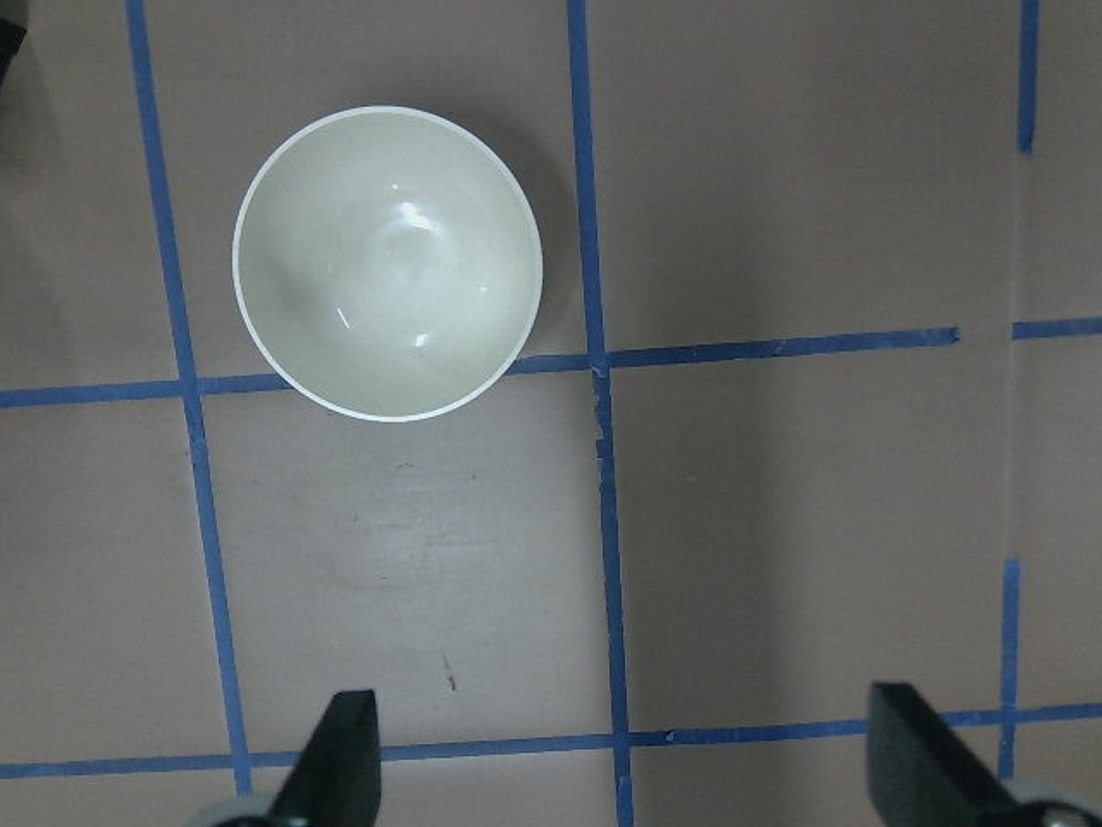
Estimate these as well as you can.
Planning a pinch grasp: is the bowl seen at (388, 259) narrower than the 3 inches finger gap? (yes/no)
no
